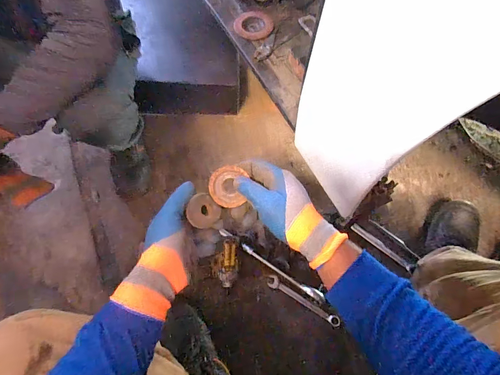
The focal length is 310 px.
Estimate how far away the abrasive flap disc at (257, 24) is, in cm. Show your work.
Opposite edges: (233, 25), (274, 25)
True size ≈ 9.8 cm
Size in pixels = 274 − 233 = 41 px
Depth = focal length × true size / size in pixels = 310 × 9.8 / 41 = 74.1 cm
